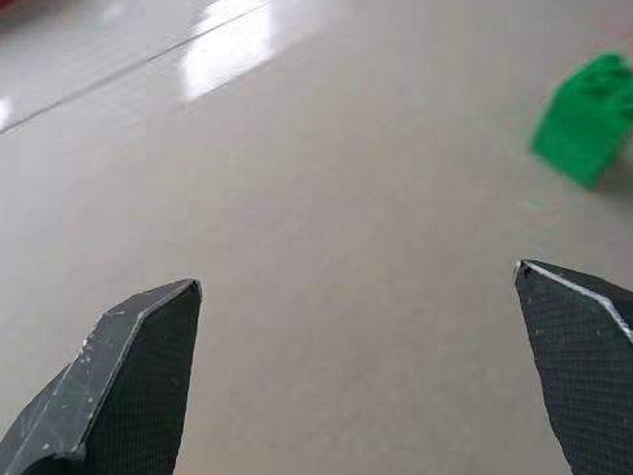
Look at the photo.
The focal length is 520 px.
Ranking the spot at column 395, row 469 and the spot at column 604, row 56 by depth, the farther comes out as the spot at column 604, row 56.
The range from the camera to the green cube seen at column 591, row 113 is 196 millimeters.
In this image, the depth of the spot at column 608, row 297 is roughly 75 millimeters.
